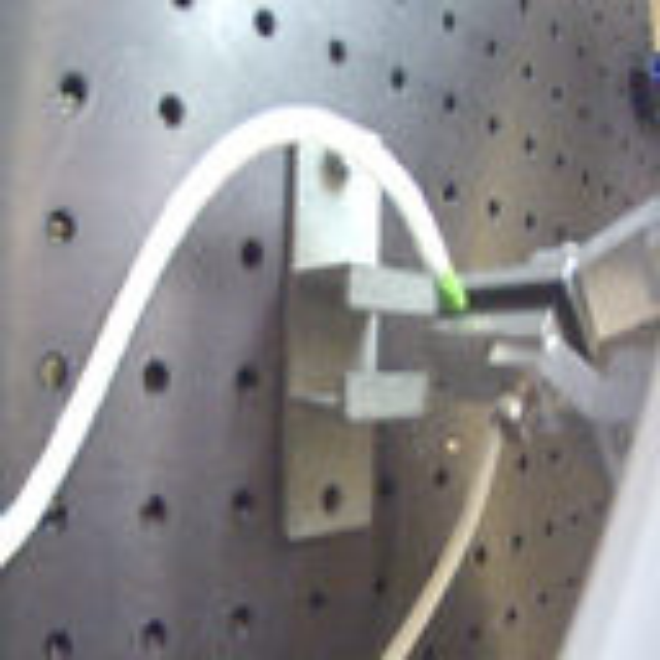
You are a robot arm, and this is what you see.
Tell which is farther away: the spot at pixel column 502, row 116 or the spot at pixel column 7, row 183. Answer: spot at pixel column 502, row 116
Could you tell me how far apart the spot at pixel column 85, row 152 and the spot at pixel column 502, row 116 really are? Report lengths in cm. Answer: 15.4
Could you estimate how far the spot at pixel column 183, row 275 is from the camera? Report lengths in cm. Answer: 12.8
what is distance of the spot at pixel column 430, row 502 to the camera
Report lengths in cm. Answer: 17.8
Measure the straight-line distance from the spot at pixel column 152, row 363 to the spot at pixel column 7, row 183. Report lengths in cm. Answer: 5.4
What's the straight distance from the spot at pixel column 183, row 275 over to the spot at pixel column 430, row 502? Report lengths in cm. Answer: 10.1
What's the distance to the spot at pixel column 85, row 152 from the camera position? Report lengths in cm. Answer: 11.3
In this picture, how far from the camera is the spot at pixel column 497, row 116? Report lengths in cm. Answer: 19.8
